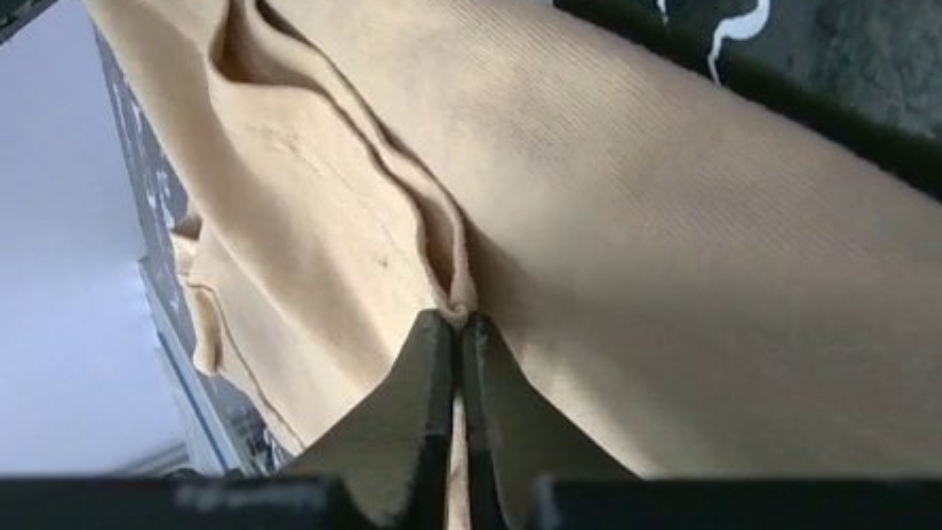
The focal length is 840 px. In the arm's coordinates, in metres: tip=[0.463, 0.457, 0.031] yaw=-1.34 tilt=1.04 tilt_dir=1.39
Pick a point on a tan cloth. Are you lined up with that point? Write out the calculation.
Tan cloth: at (736, 299)
Where the gripper would land, going straight down: (526, 299)
Offset right in the picture ≈ 0.052 m
Offset up in the picture ≈ 0.034 m
Picture right, in the arm's axes = (cos(yaw), sin(yaw)) = (cos(-1.34), sin(-1.34)) = (0.229, -0.973)
Picture up, in the arm's axes = (-sin(yaw), cos(yaw)) = (0.973, 0.229)
Move = offset right * picture right + offset up * picture up = 0.052 * (0.229, -0.973) + 0.034 * (0.973, 0.229) = (0.045, -0.043) m
Target = tip + move = (0.463, 0.457) + (0.045, -0.043) = (0.508, 0.414) m
Distance to move = sqrt(0.045^2 + (-0.043)^2) = 0.062 m
Lined up (within 0.02 m)? 0.062 >= 0.02, so no
